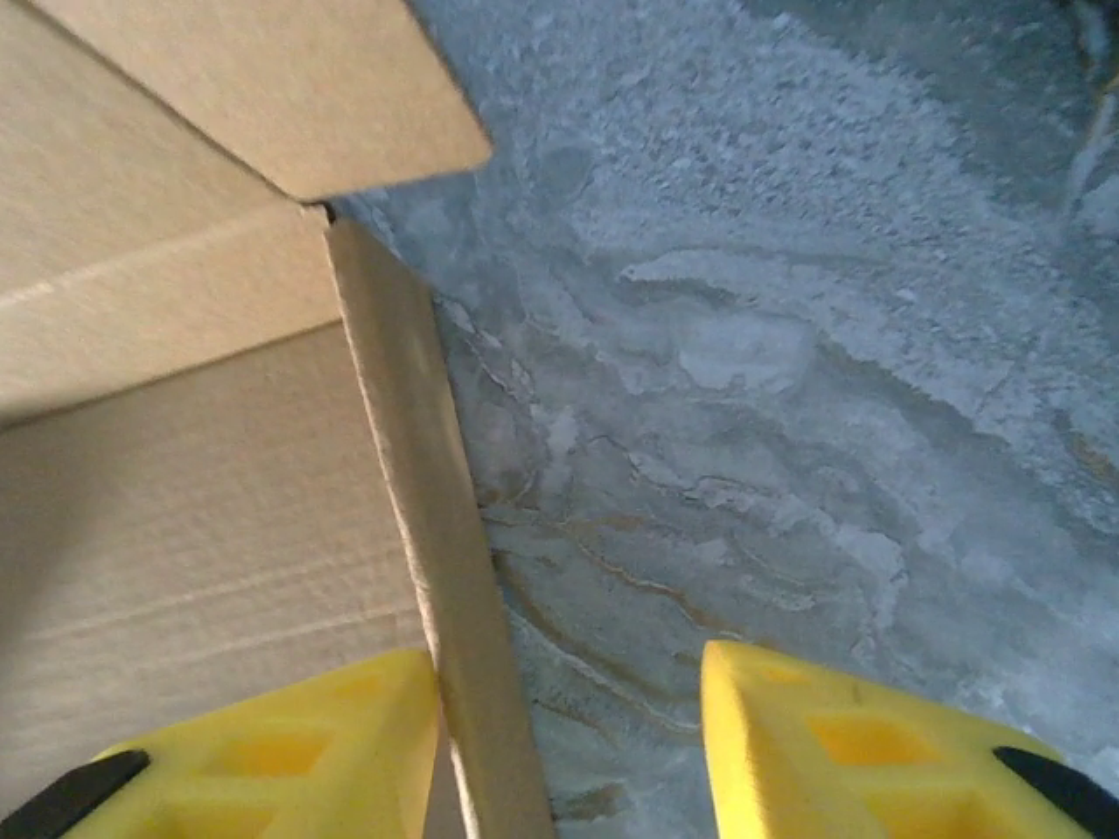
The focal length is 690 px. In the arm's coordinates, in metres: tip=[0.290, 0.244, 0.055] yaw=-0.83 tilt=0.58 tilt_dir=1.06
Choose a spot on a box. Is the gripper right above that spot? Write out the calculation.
Box: at (238, 514)
Where the gripper would land: (608, 625)
Error right in the image ≈ -0.077 m
Error up in the image ≈ 0.023 m
Image right, in the arm's axes = (cos(yaw), sin(yaw)) = (cos(-0.83), sin(-0.83)) = (0.675, -0.738)
Image up, in the arm's axes = (-sin(yaw), cos(yaw)) = (0.738, 0.675)
Move = error right × image right + error up × image up = -0.077 × (0.675, -0.738) + 0.023 × (0.738, 0.675) = (-0.035, 0.072) m
Target = tip + move = (0.290, 0.244) + (-0.035, 0.072) = (0.255, 0.316) m
Length of the move = √((-0.035)² + 0.072²) = 0.080 m
Lined up (within 0.02 m)? 0.080 ≥ 0.02, so no
